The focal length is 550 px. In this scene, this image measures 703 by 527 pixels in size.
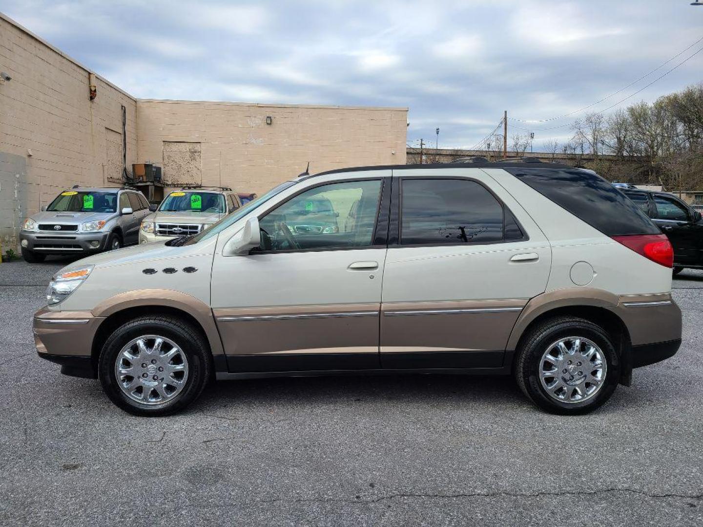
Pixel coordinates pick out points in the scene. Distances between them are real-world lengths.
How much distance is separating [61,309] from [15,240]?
12.3m

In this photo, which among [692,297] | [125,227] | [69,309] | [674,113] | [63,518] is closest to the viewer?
[63,518]

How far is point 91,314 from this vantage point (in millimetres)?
3844

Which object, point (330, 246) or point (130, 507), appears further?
point (330, 246)

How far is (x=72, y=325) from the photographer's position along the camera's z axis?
12.7 ft

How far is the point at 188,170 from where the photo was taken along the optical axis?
2295 cm

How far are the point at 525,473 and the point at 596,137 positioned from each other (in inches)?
2330

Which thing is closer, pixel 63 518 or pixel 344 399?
pixel 63 518

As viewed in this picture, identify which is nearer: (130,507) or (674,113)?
(130,507)

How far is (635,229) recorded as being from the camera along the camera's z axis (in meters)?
4.04

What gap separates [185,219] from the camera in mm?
10914

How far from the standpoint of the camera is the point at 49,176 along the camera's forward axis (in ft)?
51.6

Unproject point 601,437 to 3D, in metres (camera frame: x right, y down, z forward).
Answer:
(1.65, 1.15, 3.66)

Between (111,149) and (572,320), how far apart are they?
1969 centimetres

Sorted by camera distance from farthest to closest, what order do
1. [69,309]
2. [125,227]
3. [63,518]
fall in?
[125,227], [69,309], [63,518]

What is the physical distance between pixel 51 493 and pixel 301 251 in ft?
6.74

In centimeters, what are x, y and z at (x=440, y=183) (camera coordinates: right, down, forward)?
(66, -59, 411)

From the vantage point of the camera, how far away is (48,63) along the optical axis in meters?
15.3

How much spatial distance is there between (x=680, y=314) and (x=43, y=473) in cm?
434

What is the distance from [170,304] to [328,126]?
791 inches

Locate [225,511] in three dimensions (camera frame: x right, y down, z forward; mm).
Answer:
(-631, 1238, 2768)

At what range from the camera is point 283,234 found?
13.1 ft

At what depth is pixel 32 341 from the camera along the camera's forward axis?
19.7 feet
